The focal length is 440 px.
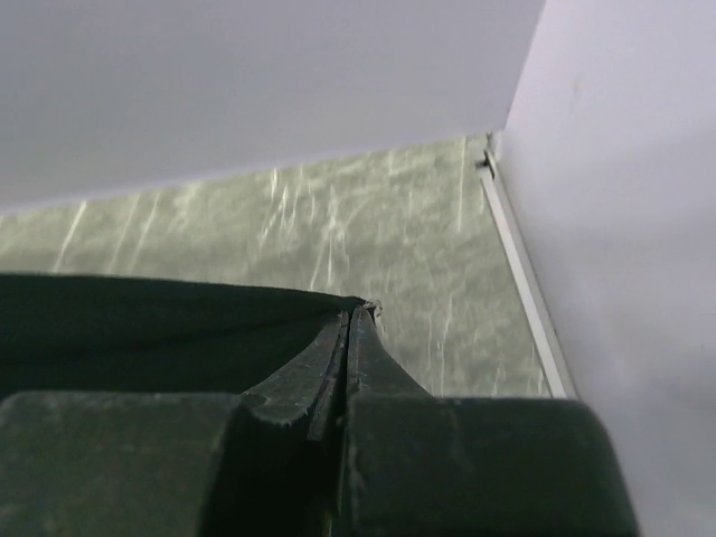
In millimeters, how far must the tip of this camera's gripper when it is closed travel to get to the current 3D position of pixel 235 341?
101

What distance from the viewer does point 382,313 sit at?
31.4 cm

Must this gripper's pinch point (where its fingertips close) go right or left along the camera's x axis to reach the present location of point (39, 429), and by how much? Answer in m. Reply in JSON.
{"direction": "left", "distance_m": 0.019}

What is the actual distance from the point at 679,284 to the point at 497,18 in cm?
19.6

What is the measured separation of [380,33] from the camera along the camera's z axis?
10.97 inches

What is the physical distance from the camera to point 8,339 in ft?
0.76

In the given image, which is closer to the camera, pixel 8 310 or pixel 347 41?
pixel 8 310

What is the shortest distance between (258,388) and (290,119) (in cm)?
28.4

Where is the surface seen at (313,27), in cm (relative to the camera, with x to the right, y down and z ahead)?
(-3.2, -14.6, 26.7)

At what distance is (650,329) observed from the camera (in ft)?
0.77

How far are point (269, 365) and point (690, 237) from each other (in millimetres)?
206

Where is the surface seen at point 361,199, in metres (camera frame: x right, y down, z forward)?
(-0.004, -0.053, 0.354)

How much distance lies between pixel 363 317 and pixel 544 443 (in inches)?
4.21

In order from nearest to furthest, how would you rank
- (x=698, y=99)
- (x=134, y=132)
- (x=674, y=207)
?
(x=698, y=99)
(x=674, y=207)
(x=134, y=132)

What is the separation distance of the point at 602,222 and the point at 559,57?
10.6 cm

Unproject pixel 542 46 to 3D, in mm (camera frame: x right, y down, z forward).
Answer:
(117, -147, 291)

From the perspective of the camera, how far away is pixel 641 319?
24.0 cm

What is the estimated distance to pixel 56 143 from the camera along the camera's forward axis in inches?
12.42

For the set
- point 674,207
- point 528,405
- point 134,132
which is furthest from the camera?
point 134,132

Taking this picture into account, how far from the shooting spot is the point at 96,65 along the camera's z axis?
26.5 centimetres

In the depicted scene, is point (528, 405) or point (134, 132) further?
point (134, 132)

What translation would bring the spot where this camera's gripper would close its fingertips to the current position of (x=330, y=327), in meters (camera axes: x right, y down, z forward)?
(-0.005, -0.001, -0.023)

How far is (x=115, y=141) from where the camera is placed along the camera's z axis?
0.32 meters

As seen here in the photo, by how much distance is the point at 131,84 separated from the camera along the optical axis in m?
0.28

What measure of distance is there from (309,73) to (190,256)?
0.536 feet

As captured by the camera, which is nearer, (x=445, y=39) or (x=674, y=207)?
(x=674, y=207)

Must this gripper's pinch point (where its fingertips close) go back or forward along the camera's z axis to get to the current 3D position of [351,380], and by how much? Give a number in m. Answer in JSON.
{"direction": "back", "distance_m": 0.062}
